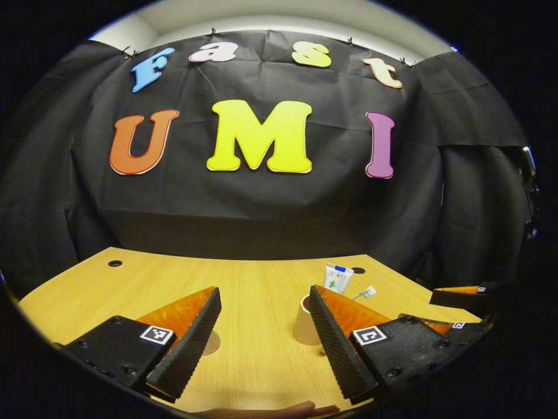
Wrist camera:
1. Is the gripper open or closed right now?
The gripper is open.
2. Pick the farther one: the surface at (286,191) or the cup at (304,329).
The surface at (286,191)
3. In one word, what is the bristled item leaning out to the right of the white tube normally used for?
Brushing
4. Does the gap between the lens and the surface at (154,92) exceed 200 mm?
Yes
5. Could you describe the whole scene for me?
A gripper with black and orange fingers reaches over a light wooden table, where a cup holds a white tube and a toothbrush. Behind the table hangs a black cloth decorated with big colorful letters spelling "Fast UMI". The view is rounded and dark at the edges, like a fisheye lens.
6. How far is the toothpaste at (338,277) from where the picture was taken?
273 mm
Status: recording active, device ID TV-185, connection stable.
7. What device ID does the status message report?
TV-185
